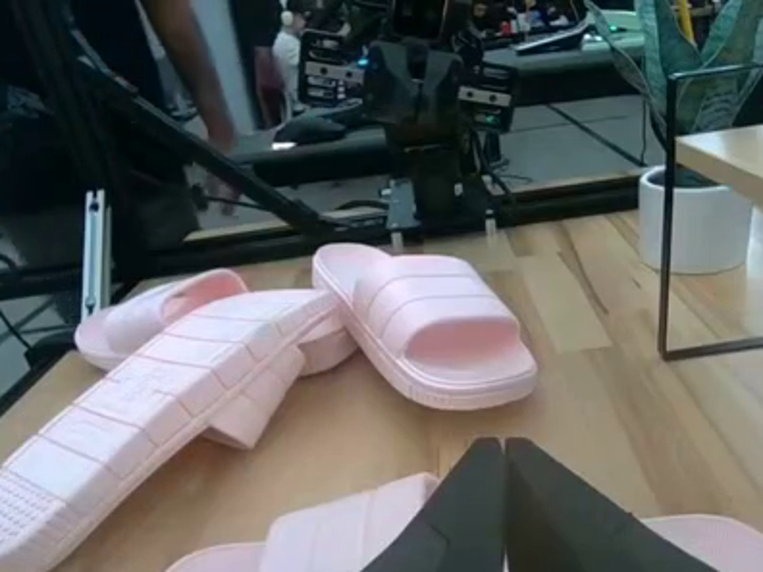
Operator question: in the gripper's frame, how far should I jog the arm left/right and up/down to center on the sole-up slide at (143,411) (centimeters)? Move 18.0 centimeters left and 9.8 centimeters down.
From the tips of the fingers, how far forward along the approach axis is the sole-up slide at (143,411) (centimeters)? About 22.0 centimeters, forward only.
